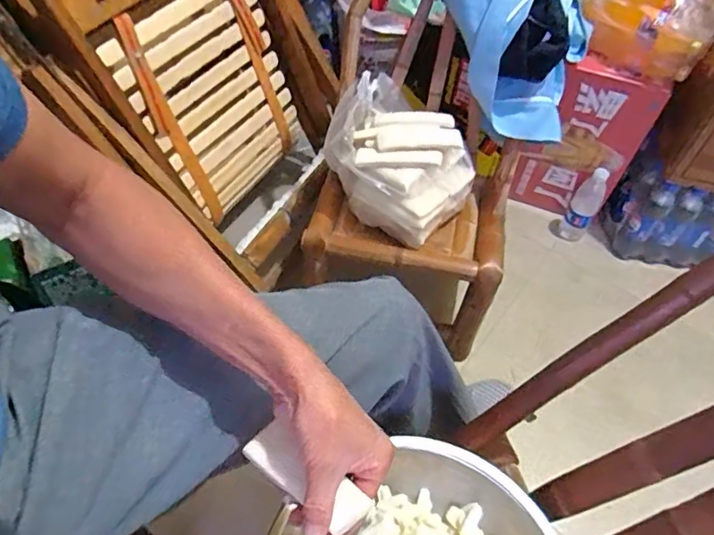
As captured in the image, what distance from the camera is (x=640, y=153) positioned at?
1.220 m

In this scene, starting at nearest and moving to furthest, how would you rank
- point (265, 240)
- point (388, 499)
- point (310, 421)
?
point (310, 421), point (388, 499), point (265, 240)

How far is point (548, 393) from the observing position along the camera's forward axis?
0.617 m

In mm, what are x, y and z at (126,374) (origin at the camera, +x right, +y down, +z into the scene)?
(-201, 93, 473)

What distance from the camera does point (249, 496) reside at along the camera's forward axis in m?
0.949

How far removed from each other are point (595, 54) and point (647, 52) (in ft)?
0.337

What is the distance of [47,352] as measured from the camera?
18.22 inches

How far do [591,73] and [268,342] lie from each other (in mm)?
999

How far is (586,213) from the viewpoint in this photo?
51.93 inches

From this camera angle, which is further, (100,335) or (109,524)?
(100,335)

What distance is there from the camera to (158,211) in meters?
0.451

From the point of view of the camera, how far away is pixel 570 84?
1.159m

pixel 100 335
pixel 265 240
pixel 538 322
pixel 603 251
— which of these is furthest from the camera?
pixel 603 251

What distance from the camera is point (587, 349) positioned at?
1.947 ft

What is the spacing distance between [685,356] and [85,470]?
4.195 ft

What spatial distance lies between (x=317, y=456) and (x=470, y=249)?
66.8cm

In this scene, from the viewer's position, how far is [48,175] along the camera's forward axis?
0.422 meters

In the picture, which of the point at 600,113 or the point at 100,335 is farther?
the point at 600,113

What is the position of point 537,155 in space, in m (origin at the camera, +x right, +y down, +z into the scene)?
(0.437, -0.273, 1.327)

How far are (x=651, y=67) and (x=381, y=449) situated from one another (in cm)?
104.1

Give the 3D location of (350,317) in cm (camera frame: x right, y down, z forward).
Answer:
(-0.7, 5.2, 56.5)

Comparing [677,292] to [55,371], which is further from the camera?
[677,292]

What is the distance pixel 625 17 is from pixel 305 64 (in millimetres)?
650
